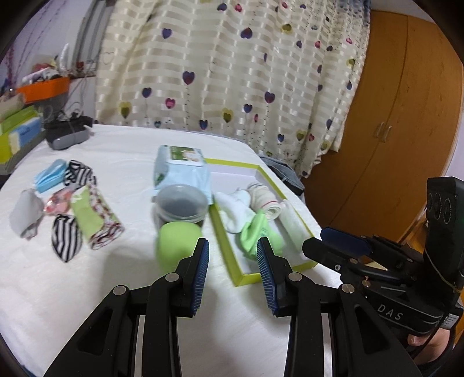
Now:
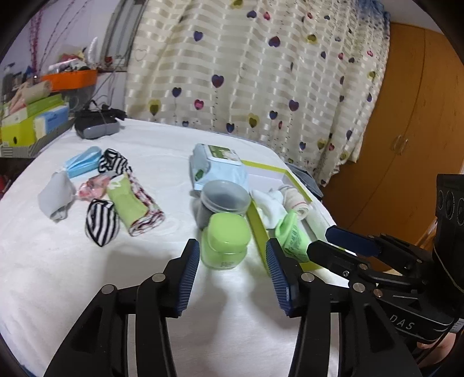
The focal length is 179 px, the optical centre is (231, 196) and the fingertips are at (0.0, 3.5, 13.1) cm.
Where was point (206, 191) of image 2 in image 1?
[161, 198]
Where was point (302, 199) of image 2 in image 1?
[272, 198]
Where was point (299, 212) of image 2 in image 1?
[270, 211]
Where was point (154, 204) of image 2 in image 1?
[111, 216]
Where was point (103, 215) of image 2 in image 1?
[65, 231]
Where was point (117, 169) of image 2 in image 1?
[81, 180]
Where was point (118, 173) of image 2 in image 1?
[81, 185]
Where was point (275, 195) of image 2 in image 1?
[240, 195]
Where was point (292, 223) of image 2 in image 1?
[260, 225]
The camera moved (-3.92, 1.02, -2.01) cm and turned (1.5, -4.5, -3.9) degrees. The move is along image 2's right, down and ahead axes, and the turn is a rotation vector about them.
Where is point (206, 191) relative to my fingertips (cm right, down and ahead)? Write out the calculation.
Same point in image 1: (161, 198)
Lens distortion: too large to triangulate
Depth by eye: about 24.2 cm
Right of the camera = (x - centre x) * depth / focal length = (206 - 231) * 24.2 / 179 = -3.4 cm
Down from the camera = (y - centre y) * depth / focal length = (191 - 196) * 24.2 / 179 = -0.7 cm
From the fingertips = (right, down, depth) - fingertips = (-3.4, -0.7, 24.2) - (0.0, 3.5, 13.1) = (-3.4, -4.2, 11.1) cm
Between the fingers? no
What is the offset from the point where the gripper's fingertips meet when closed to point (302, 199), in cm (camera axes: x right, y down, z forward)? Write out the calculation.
Same point in image 1: (272, 198)
Lens distortion: too large to triangulate
Depth by eye: about 32.0 cm
Right of the camera: about 13.3 cm
Down from the camera: about 0.6 cm
From the fingertips = (right, down, depth) - fingertips = (13.3, 0.6, 32.0) - (0.0, 3.5, 13.1) = (13.3, -2.9, 18.9) cm
Between the fingers? no
